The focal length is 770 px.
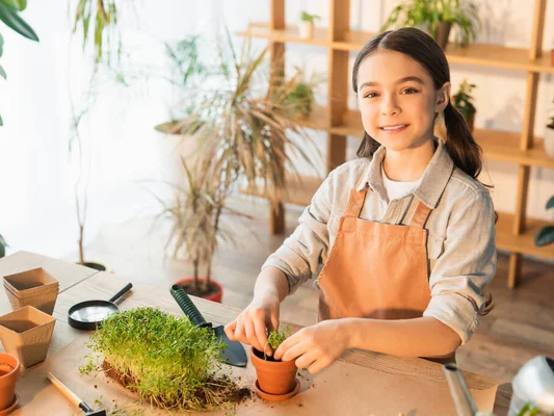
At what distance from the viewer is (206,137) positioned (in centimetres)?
315

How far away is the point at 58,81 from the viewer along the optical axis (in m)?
3.61

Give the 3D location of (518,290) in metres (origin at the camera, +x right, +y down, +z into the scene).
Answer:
(1.13, 0.39, 3.58)

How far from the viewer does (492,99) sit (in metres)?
3.79

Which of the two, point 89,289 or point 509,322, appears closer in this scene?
point 89,289

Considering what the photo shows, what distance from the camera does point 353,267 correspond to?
1787mm

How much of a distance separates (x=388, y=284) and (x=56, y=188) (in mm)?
2434

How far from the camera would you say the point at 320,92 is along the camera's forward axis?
4.11 meters

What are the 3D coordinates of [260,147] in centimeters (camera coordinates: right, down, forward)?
(-7, -24, 306)

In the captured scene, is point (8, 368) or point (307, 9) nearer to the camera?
point (8, 368)

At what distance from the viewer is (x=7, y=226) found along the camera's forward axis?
11.7 feet

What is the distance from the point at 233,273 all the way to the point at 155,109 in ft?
3.44

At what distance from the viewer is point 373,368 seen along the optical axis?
1547 mm

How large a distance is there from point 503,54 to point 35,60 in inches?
82.7

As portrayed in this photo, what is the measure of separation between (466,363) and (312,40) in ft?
5.50

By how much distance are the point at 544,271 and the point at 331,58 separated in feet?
4.87

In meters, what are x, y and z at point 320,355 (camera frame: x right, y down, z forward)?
(0.08, 0.28, 1.45)

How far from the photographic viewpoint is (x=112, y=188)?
417 cm

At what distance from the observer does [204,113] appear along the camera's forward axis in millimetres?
3460

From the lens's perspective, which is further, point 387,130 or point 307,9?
point 307,9

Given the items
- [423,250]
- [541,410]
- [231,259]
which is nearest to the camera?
[541,410]

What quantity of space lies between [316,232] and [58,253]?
2355mm

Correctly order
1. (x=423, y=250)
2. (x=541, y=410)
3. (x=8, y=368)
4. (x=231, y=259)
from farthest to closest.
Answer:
1. (x=231, y=259)
2. (x=423, y=250)
3. (x=8, y=368)
4. (x=541, y=410)
